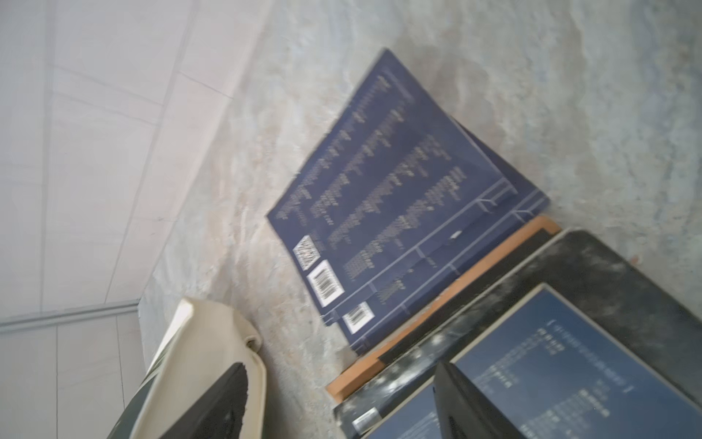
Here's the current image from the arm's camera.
How far left/right, up/down and in/out from the fingertips is the blue book at pixel [396, 180]?
Options: right: 1.7 inches, up: 1.2 inches and forward: 5.3 inches | left: 1.7 inches, up: 1.2 inches and forward: 5.3 inches | right: 1.7 inches, down: 1.2 inches and forward: 5.3 inches | left: 1.7 inches, down: 1.2 inches and forward: 5.3 inches
Answer:
right: 1.7 inches, up: 1.2 inches and forward: 5.3 inches
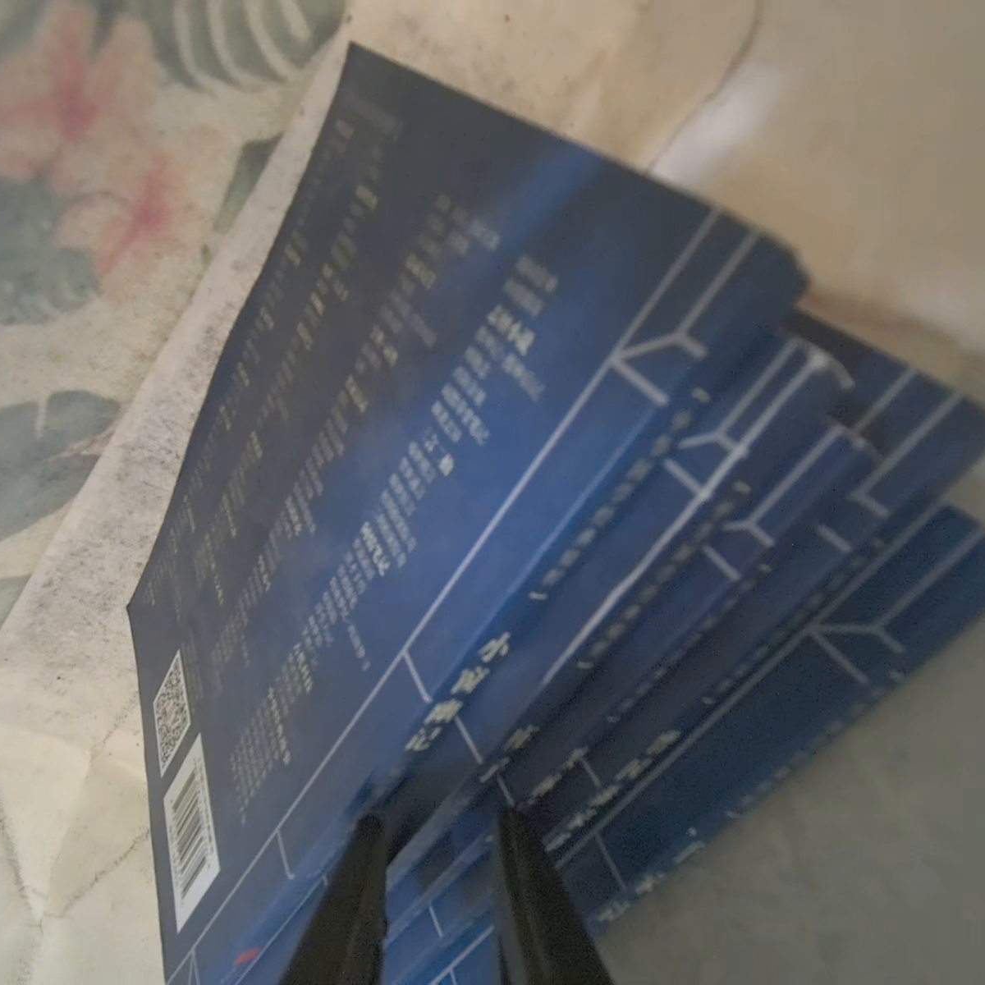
How far left/right, up/down and in/out from the fingertips is the blue book at pixel [499, 350]?
Options: right: 0.3 inches, up: 2.8 inches and forward: 0.6 inches | right: 0.3 inches, down: 2.8 inches and forward: 0.6 inches
Answer:
right: 0.3 inches, up: 2.8 inches and forward: 0.6 inches
